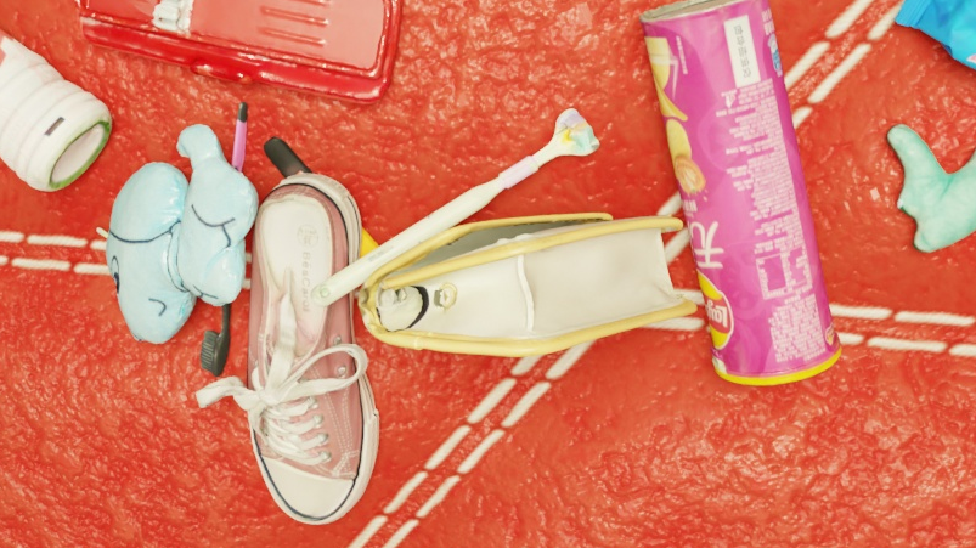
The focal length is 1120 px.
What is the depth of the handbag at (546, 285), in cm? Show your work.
Edges: (356, 302), (670, 276)
Physical size parallel to the image plane ≈ 17.3 cm
Size in the image = √((670 - 356)² + (302 - 276)²) = 315 px
Depth = focal length × physical size / size in the image = 1120 × 17.3 / 315 = 61.5 cm
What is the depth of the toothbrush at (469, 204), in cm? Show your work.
Edges: (318, 304), (589, 124)
Physical size parallel to the image plane ≈ 18.6 cm
Size in the image = √((589 - 318)² + (304 - 124)²) = 325 px
Depth = focal length × physical size / size in the image = 1120 × 18.6 / 325 = 64.1 cm
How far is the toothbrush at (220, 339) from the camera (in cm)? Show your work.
Edges: (248, 112), (211, 374)
Physical size parallel to the image plane ≈ 17.1 cm
Size in the image = √((248 - 211)² + (374 - 112)²) = 265 px
Depth = focal length × physical size / size in the image = 1120 × 17.1 / 265 = 72.3 cm
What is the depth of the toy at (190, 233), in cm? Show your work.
Edges: (182, 130), (181, 327)
Physical size parallel to the image plane ≈ 12.1 cm
Size in the image = √((182 - 181)² + (327 - 130)²) = 197 px
Depth = focal length × physical size / size in the image = 1120 × 12.1 / 197 = 68.8 cm
